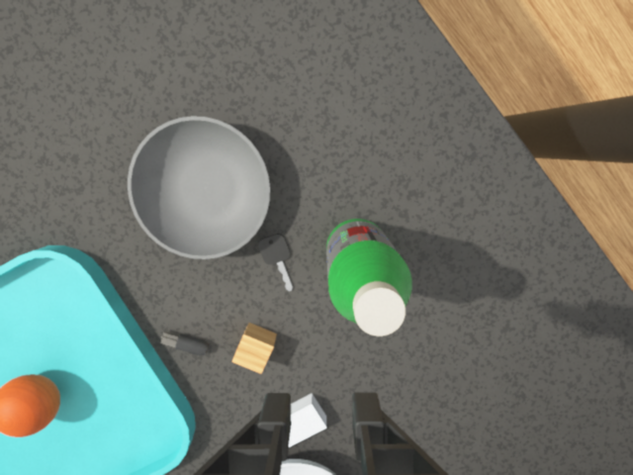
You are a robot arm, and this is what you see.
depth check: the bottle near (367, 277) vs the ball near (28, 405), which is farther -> The ball.
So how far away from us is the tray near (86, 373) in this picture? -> 45.5 cm.
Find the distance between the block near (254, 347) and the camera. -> 41.9 cm.
